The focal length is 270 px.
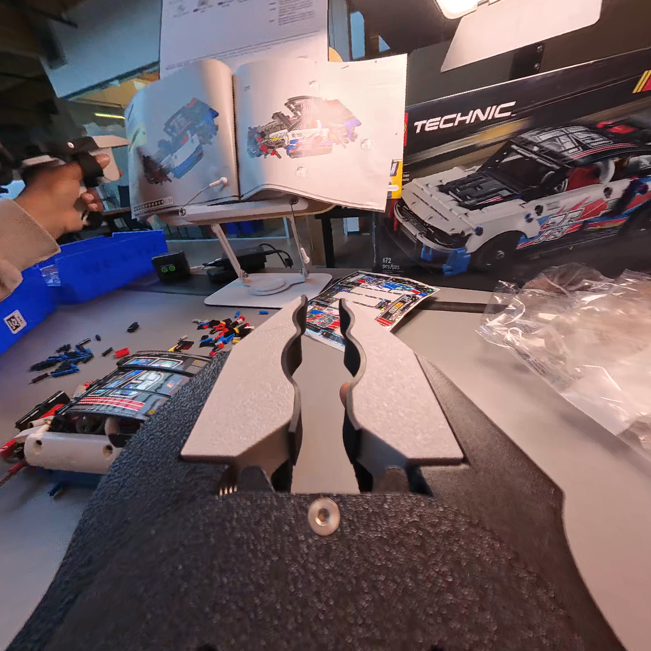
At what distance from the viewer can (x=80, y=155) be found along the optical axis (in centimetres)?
39.3

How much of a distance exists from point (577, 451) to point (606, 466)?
0.050 feet

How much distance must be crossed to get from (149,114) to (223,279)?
0.307m

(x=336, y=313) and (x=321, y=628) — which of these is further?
(x=336, y=313)

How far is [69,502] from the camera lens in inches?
8.26

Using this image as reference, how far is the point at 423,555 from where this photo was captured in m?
0.045

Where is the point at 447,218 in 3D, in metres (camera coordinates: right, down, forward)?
(0.184, -0.162, 0.411)

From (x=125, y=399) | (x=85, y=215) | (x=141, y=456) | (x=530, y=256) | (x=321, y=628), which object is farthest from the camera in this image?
(x=85, y=215)

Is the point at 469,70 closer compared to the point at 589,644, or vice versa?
the point at 589,644

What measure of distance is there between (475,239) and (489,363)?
0.693 feet

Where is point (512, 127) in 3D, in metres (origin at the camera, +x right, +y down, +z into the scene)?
(0.225, -0.239, 0.330)

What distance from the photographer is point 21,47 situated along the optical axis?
3.970 m

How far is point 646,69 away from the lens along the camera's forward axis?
264mm

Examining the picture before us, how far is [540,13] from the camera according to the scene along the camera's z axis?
1.099ft

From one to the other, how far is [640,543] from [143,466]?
0.247 meters

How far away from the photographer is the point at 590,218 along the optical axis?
33.1 centimetres

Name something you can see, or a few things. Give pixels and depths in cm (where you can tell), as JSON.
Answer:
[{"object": "sticker sheet", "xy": [373, 299], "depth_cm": 40.9}, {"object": "set box", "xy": [528, 183], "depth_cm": 34.5}, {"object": "empty clear plastic bag", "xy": [570, 334]}, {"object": "partly built car", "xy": [105, 405], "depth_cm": 19.7}, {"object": "grey table", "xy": [458, 370], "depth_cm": 28.6}, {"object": "white book stand", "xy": [268, 285], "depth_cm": 54.0}]

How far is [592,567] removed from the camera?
0.471 ft
